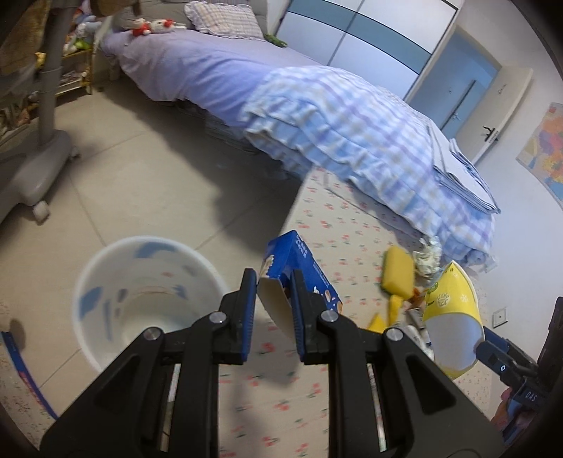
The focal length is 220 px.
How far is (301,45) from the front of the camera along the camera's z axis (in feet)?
6.089

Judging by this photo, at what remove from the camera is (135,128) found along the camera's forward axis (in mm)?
770

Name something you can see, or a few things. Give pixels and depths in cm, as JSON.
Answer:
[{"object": "blue snack box", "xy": [299, 262], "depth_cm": 14.3}, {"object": "white waste bin", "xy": [144, 296], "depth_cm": 32.4}]

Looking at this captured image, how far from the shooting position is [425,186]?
360 mm

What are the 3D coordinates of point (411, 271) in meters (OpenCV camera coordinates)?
(0.240, 0.085, 0.313)

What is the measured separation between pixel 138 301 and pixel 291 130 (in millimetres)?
455

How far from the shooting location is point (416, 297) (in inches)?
11.61

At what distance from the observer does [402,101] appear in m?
1.134

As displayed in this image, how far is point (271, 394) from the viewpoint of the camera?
0.168m

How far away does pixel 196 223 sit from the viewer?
618 mm

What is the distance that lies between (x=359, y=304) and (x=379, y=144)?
31.4cm

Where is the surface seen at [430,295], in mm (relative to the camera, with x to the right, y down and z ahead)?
(164, 77, 171)

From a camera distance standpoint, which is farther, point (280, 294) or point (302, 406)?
point (302, 406)

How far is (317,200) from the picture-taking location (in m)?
0.372

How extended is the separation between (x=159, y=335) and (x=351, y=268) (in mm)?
294

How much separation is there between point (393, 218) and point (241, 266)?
41.4 centimetres

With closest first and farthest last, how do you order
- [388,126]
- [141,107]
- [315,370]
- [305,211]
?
[315,370], [305,211], [388,126], [141,107]

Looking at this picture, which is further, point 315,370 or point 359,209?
point 359,209
